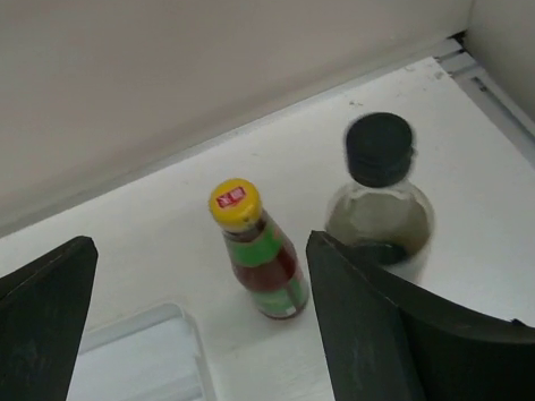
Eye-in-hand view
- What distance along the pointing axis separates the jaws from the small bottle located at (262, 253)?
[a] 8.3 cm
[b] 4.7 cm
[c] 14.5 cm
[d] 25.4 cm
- a
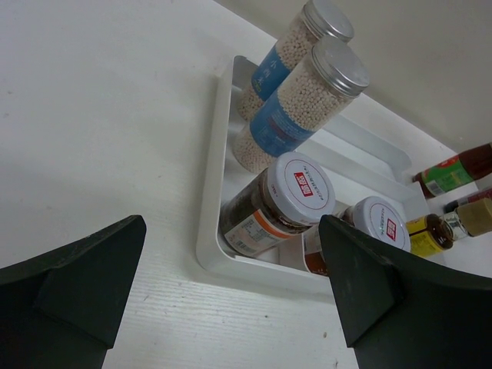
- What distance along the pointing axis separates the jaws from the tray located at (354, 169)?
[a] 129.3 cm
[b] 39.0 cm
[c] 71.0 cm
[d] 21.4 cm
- d
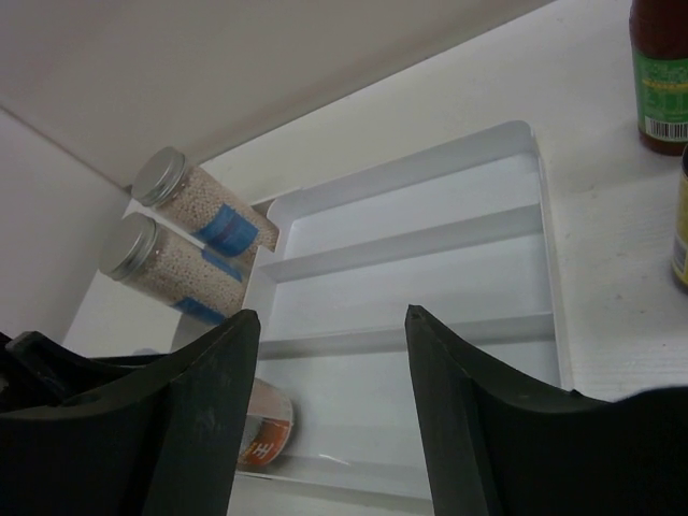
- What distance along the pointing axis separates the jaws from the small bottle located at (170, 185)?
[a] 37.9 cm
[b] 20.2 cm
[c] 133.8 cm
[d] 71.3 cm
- b
